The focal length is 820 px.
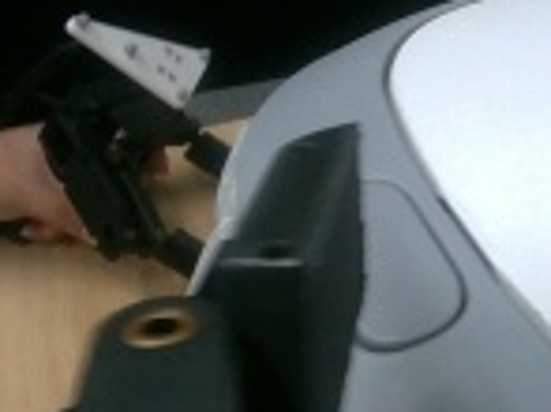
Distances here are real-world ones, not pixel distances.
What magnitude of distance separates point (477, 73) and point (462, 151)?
34 mm

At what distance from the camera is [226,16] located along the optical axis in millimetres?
985

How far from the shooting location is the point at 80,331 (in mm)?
488

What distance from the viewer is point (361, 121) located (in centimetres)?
18.2

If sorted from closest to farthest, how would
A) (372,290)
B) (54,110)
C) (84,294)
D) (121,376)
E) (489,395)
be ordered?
(121,376)
(489,395)
(372,290)
(54,110)
(84,294)

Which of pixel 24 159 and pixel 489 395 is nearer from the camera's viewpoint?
pixel 489 395

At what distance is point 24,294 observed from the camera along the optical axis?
518 mm

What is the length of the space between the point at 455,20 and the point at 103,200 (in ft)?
0.97

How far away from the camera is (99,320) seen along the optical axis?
0.49 m

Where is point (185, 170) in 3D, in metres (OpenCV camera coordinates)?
(-0.061, -0.026, 0.602)

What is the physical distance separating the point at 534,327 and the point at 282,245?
67 millimetres

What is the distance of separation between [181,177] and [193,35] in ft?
1.40

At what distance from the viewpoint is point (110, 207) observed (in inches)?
18.56

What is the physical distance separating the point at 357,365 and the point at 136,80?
1.178 ft

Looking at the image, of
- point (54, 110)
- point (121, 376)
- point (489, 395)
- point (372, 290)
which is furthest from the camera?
point (54, 110)

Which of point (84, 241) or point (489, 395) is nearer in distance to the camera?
point (489, 395)

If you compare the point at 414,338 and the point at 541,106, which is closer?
the point at 414,338

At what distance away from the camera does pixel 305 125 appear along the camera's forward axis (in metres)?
0.19

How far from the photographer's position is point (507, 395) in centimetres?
12.0

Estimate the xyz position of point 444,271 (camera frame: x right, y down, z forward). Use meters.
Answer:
(0.030, 0.011, 0.141)

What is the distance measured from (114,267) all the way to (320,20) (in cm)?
61.0

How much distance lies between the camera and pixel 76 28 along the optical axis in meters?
0.45

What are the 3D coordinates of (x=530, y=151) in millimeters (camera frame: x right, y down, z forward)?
(52, -11, 162)
